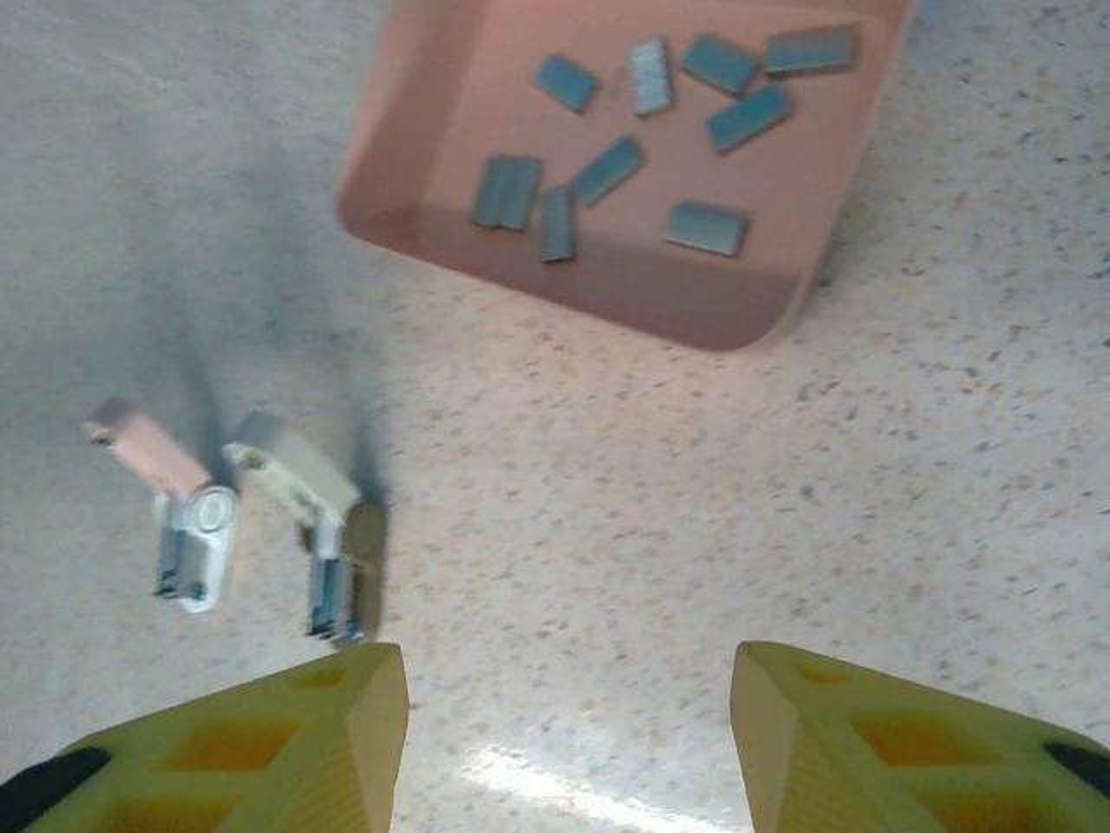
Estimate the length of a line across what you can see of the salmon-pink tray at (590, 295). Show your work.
Actual span ≈ 17.9 cm
Opposite edges: (382, 42), (848, 189)
Span in pixels = √((848 − 382)² + (189 − 42)²) = 489 px
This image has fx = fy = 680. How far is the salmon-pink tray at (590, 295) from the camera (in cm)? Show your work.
Distance = focal length × actual span / span in pixels = 680 × 17.9 / 489 = 24.9 cm
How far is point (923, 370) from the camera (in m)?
0.20
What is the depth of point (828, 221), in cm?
21.6
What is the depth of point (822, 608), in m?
0.21
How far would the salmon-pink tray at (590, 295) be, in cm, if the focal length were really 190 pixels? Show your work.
Distance = focal length × actual span / span in pixels = 190 × 17.9 / 489 = 7.0 cm
